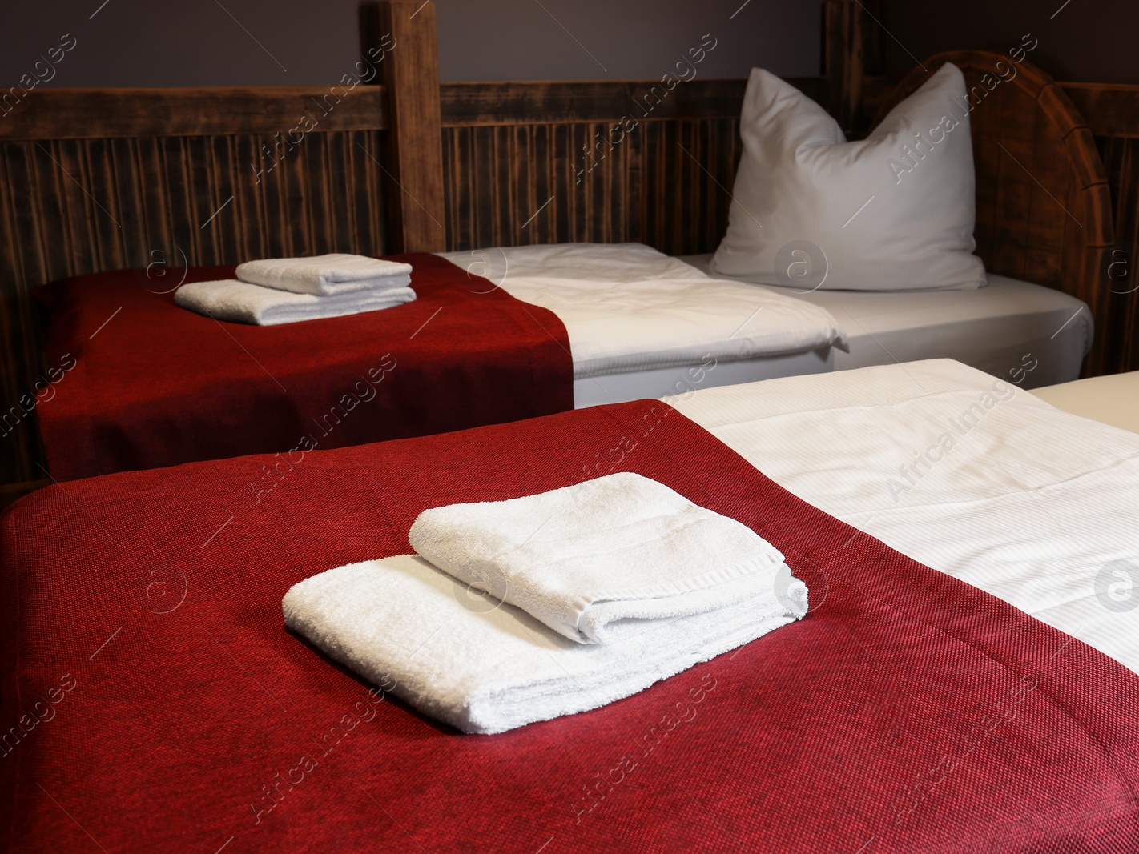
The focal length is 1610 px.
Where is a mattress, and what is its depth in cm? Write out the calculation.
Location: (960, 328)
Opposite edges: (683, 258), (1091, 339)
Size in the image = sqrt((1091 - 683)^2 + (339 - 258)^2) = 416 px
Actual size ≈ 69.3 cm
Depth = focal length * actual size / size in the image = 1610 * 69.3 / 416 = 268.2 cm
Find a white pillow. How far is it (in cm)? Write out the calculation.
Location: (855, 194)
Opposite edges: (734, 198), (973, 191)
Size in the image = sqrt((973 - 734)^2 + (198 - 191)^2) = 239 px
Actual size ≈ 41.8 cm
Depth = focal length * actual size / size in the image = 1610 * 41.8 / 239 = 281.6 cm
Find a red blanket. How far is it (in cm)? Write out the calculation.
Location: (282, 370)
Opposite edges: (40, 390), (567, 354)
Size in the image = sqrt((567 - 40)^2 + (390 - 354)^2) = 528 px
Actual size ≈ 74.8 cm
Depth = focal length * actual size / size in the image = 1610 * 74.8 / 528 = 228.1 cm
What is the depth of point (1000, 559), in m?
1.677
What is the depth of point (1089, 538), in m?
1.707
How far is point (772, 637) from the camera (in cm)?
156.9
